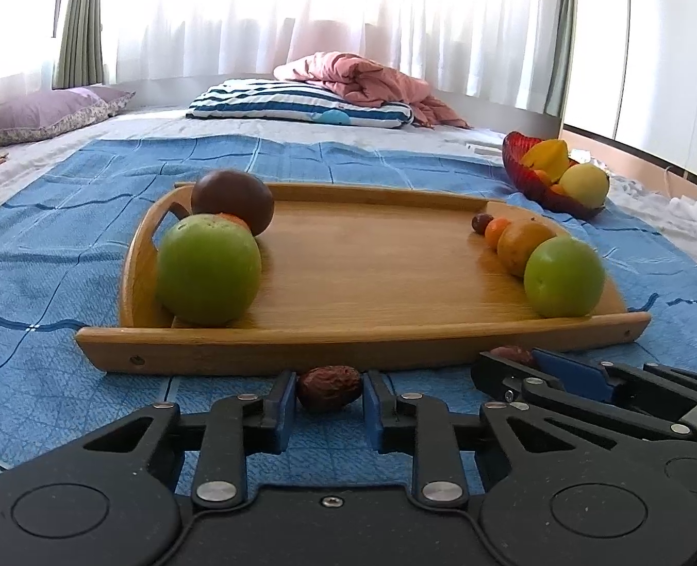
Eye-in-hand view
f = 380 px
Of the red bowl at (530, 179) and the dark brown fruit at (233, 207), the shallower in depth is the dark brown fruit.
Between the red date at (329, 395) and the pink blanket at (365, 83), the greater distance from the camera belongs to the pink blanket.
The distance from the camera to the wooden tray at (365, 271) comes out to 28 cm.
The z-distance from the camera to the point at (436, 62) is 153 cm.
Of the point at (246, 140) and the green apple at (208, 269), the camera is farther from the point at (246, 140).
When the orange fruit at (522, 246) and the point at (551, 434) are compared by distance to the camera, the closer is the point at (551, 434).
